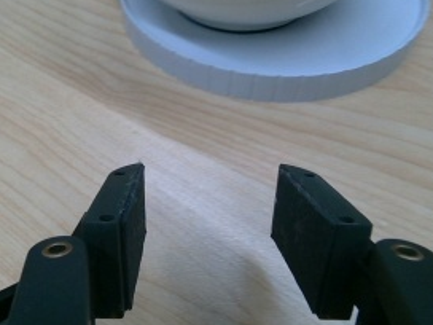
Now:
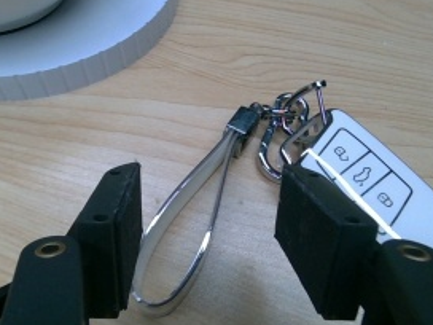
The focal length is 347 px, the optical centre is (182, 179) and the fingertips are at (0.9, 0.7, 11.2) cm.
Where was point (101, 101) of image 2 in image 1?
[350, 116]
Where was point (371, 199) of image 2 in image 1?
out of view
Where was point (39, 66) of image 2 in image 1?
[280, 71]
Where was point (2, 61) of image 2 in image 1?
[240, 58]
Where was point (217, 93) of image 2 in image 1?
out of view
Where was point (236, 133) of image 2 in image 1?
out of view
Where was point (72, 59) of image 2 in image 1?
[315, 72]
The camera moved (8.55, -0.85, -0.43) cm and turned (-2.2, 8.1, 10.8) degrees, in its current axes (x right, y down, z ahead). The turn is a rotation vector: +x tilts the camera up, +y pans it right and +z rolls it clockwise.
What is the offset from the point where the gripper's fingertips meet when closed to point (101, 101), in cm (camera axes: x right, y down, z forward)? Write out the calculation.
Same point in image 1: (350, 116)
Lens distortion: small
Without the rotation = (350, 116) rotated by (2.2, -8.1, -10.8) degrees = (279, 81)
Disparity in x = 279 - 101 = 178 px
Pixels from centre = 279 - 182 = 97 px
Depth = (focal length * move right - pixels from centre * move ahead) / disparity = (347 * 8.55 - 97 * (-0.43)) / 178 = (2966.85 - (-41.71)) / 178 = 3008.56 / 178 = 16.9 cm
Right of the camera = (x - centre x) * depth / focal length = (101 - 182) * 16.9 / 347 = -3.9 cm
Down from the camera = (y - centre y) * depth / focal length = (101 - 179) * 16.9 / 347 = -3.8 cm
Offset = (right, down, depth) - fingertips = (-3.9, -3.8, 16.9) - (0.9, 0.7, 11.2) = (-4.8, -4.5, 5.7) cm
Between the fingers? no
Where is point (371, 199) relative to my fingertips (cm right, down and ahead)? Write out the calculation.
Same point in image 1: out of view, so can't triangulate
Estimated depth ~ 13.0 cm
Right of the camera = (x - centre x) * depth / focal length = (371 - 182) * 13.0 / 347 = 7.1 cm
Down from the camera = (y - centre y) * depth / focal length = (199 - 179) * 13.0 / 347 = 0.7 cm
Offset = (right, down, depth) - fingertips = (7.1, 0.7, 13.0) - (0.9, 0.7, 11.2) = (6.2, 0.0, 1.8) cm
Between the fingers? no
